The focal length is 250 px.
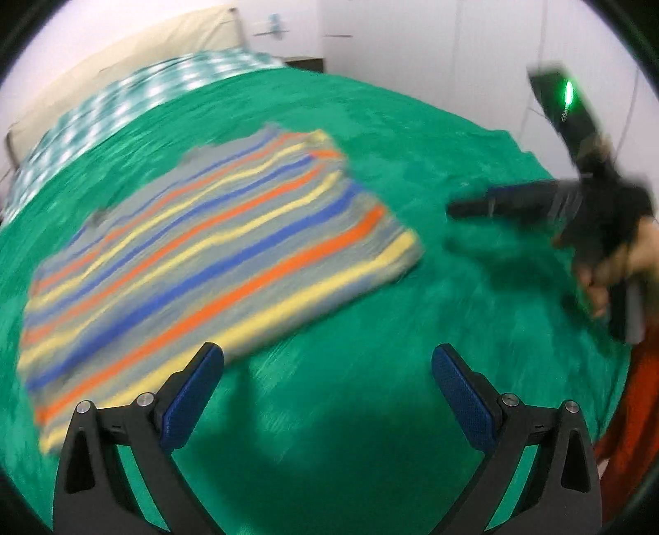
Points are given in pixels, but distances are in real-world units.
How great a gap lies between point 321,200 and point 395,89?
1437 millimetres

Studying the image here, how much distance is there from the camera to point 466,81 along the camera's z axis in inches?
30.17

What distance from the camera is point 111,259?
184 mm

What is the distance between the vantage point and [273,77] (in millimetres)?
590

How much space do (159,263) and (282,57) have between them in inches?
74.19

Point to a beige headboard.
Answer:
[124, 62]

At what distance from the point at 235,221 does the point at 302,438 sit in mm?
168

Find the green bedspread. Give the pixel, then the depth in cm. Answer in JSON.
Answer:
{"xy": [412, 321], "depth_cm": 15.3}

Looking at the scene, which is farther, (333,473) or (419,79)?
(419,79)

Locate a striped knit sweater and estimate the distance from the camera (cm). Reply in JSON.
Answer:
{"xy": [198, 255], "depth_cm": 17.9}

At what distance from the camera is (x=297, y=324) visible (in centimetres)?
14.9

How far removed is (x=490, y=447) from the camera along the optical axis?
0.049 metres

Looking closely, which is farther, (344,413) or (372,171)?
(372,171)

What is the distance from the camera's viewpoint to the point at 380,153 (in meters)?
0.279

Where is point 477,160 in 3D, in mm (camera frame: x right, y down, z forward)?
(208, -154, 279)

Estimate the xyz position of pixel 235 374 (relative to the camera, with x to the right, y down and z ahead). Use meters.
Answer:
(-0.053, 0.060, 0.134)

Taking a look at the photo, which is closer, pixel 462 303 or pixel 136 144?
pixel 462 303

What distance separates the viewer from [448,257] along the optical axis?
18.2 cm

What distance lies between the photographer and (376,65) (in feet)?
3.735

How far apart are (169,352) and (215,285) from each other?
2.19 inches
